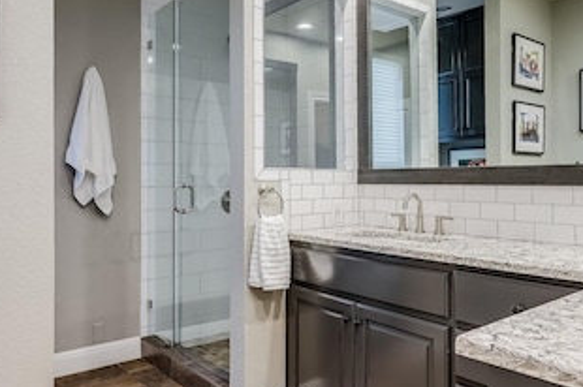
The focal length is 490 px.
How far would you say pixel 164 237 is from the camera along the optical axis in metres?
3.34

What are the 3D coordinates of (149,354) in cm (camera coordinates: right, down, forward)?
(-93, 104, 323)

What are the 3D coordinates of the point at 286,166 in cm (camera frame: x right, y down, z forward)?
(-3, -15, 255)

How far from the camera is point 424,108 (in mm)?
2568

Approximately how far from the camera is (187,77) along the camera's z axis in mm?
3199

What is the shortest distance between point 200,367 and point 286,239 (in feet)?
3.38

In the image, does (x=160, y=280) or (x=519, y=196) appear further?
(x=160, y=280)

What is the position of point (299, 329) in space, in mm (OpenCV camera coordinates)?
(39, 657, 2410)

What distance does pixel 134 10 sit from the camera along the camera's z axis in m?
3.25

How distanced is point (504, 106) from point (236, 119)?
1245 mm

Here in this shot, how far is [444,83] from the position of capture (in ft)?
8.09

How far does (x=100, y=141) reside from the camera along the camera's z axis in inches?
118

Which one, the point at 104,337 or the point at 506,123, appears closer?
the point at 506,123

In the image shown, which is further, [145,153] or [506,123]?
[145,153]

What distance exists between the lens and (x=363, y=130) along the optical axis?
2.79 meters

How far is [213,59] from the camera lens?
3006 millimetres

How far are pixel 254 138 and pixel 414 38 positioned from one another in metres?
1.03

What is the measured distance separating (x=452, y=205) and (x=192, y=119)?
1.71m

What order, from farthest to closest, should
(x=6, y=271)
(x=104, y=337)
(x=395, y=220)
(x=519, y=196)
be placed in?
1. (x=104, y=337)
2. (x=395, y=220)
3. (x=519, y=196)
4. (x=6, y=271)

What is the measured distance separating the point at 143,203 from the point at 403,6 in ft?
6.68

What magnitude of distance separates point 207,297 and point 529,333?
2.45m

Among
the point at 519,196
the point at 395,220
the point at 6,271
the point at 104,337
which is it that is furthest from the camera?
the point at 104,337

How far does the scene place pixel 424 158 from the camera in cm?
258
